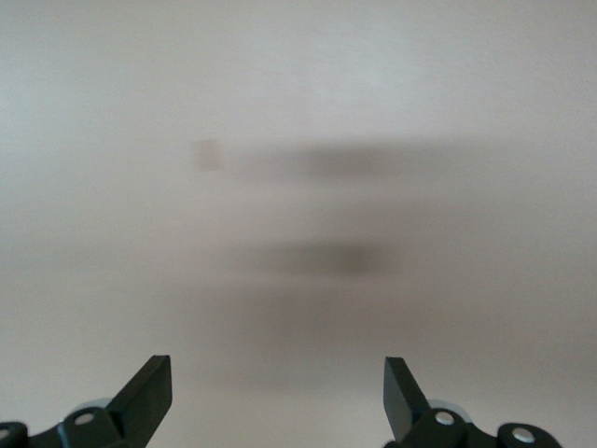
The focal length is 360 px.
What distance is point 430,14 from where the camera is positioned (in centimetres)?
28.0

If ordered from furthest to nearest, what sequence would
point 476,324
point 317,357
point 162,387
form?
point 317,357, point 476,324, point 162,387

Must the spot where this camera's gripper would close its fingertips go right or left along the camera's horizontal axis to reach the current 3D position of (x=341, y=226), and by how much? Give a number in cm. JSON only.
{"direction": "right", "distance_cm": 4.9}

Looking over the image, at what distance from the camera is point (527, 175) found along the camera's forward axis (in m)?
0.307

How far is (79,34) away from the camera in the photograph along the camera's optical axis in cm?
32.3

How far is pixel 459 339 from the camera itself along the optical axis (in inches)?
14.33

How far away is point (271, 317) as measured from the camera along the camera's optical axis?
0.388 meters

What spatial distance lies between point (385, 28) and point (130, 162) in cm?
26.5

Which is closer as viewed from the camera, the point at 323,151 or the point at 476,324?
the point at 323,151

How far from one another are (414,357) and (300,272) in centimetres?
15.1

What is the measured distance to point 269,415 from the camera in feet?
1.410

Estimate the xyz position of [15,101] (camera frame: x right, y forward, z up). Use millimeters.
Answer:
(-281, 353, 125)

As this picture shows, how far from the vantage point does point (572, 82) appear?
0.923 ft

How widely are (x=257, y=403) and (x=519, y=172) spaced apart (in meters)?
0.369

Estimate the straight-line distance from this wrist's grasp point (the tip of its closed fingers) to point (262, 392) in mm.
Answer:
289

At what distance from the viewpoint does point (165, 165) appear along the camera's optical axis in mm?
352

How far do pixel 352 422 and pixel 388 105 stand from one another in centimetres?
34.6

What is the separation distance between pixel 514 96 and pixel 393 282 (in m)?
0.191

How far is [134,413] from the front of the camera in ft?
0.386

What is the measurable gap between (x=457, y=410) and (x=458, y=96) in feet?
1.057

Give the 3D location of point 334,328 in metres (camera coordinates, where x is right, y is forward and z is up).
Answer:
(0.035, 0.381, -0.105)

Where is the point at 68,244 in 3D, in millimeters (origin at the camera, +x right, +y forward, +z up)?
(-258, 397, -18)

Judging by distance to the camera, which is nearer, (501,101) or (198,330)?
(501,101)

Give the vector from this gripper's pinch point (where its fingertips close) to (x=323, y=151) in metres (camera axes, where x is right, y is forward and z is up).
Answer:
(0.030, 0.162, 0.131)

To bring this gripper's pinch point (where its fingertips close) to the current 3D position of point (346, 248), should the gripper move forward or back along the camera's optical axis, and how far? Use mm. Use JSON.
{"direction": "forward", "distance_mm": 188}

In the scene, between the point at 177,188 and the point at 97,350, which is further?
the point at 97,350

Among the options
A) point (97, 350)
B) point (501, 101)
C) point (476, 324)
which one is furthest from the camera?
point (97, 350)
